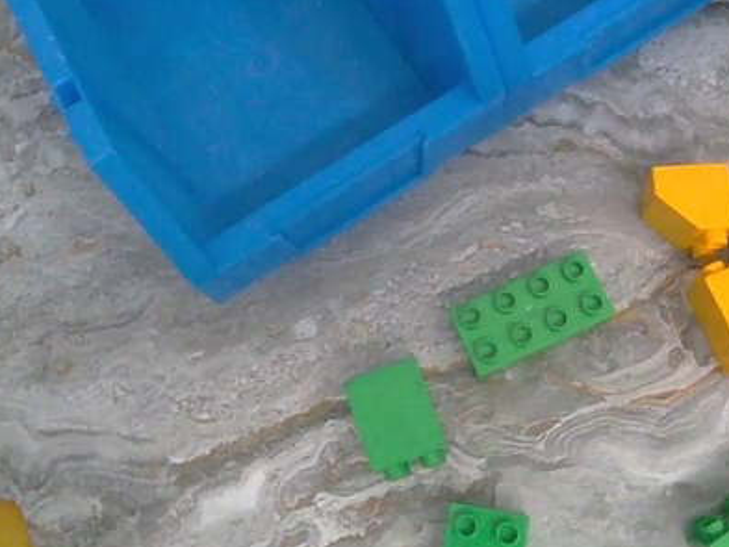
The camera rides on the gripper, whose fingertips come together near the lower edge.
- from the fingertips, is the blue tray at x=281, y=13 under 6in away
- No.
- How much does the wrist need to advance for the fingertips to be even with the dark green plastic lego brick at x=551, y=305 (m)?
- 0.204m forward.
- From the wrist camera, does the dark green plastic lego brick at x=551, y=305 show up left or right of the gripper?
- Right.
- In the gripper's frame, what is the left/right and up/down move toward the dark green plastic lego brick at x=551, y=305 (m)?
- 0.070m right, then 0.077m down.
